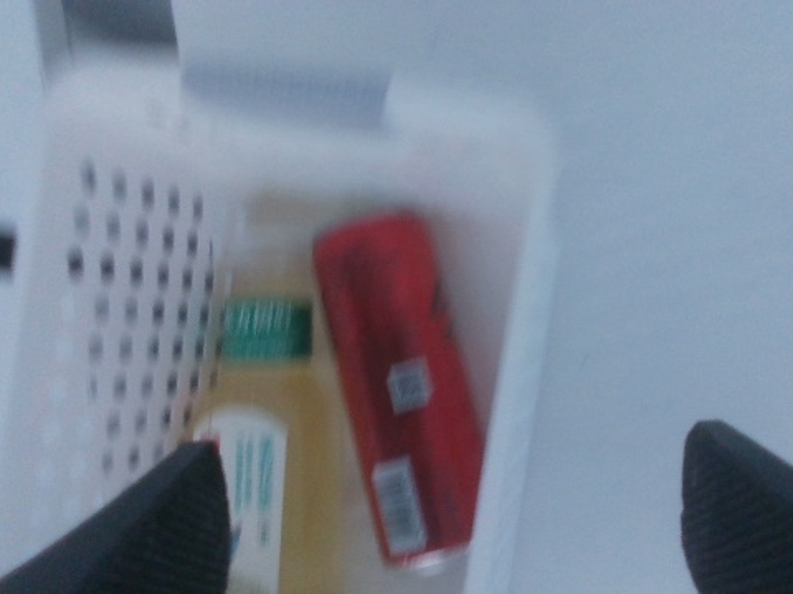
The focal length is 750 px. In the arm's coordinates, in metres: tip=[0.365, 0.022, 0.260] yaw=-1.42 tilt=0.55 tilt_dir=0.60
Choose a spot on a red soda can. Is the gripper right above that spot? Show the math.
Red soda can: at (403, 388)
Going straight down, the gripper lands at: (587, 422)
Offset right in the image ≈ -0.074 m
Offset up in the image ≈ 0.018 m
Image right, in the arm's axes = (cos(yaw), sin(yaw)) = (cos(-1.42), sin(-1.42)) = (0.150, -0.989)
Image up, in the arm's axes = (-sin(yaw), cos(yaw)) = (0.989, 0.150)
Move = offset right · image right + offset up · image up = -0.074 · (0.150, -0.989) + 0.018 · (0.989, 0.150) = (0.007, 0.076) m
Target = tip + move = (0.365, 0.022) + (0.007, 0.076) = (0.372, 0.098) m
Length of the move = √(0.007² + 0.076²) = 0.076 m
Lined up (within 0.02 m)? 0.076 ≥ 0.02, so no
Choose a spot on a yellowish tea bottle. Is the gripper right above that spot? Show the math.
Yellowish tea bottle: at (263, 454)
Going straight down, the gripper lands at: (587, 422)
Offset right in the image ≈ -0.135 m
Offset up in the image ≈ -0.008 m
Image right, in the arm's axes = (cos(yaw), sin(yaw)) = (cos(-1.42), sin(-1.42)) = (0.150, -0.989)
Image up, in the arm's axes = (-sin(yaw), cos(yaw)) = (0.989, 0.150)
Move = offset right · image right + offset up · image up = -0.135 · (0.150, -0.989) + (-0.008) · (0.989, 0.150) = (-0.028, 0.132) m
Target = tip + move = (0.365, 0.022) + (-0.028, 0.132) = (0.337, 0.154) m
Length of the move = √((-0.028)² + 0.132²) = 0.135 m
Lined up (within 0.02 m)? 0.135 ≥ 0.02, so no
